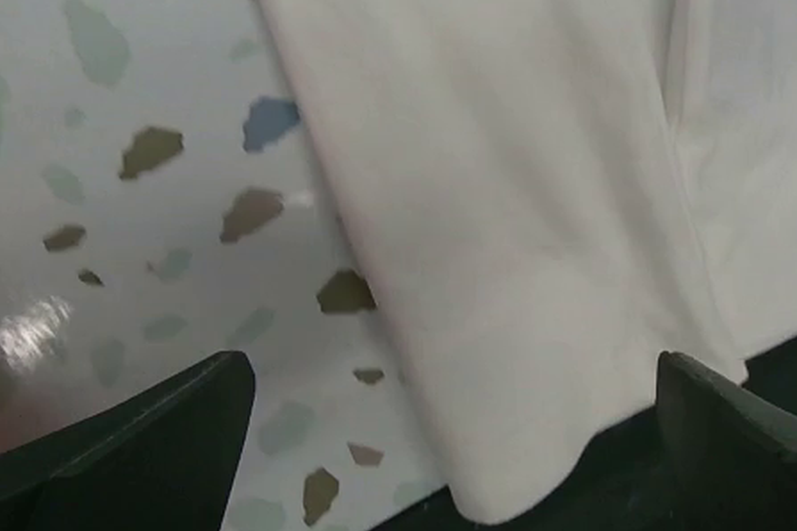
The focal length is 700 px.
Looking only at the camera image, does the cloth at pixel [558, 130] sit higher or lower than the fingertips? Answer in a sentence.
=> The cloth at pixel [558, 130] is higher in the camera image.
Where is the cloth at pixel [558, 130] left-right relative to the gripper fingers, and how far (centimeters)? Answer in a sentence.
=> The side offset from the fingertips to the cloth at pixel [558, 130] works out to 3.2 centimeters right.
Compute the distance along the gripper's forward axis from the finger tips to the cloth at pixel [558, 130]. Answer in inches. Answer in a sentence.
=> The cloth at pixel [558, 130] lies ahead of the gripper tips, along the gripper axis, by 4.0 inches.
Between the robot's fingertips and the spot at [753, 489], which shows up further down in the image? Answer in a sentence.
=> In the image, the spot at [753, 489] appears further down.
